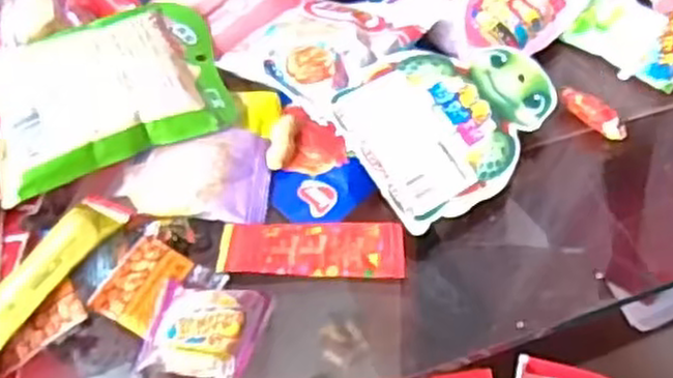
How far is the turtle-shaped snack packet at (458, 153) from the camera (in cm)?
50.6
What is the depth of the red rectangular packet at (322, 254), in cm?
45.6
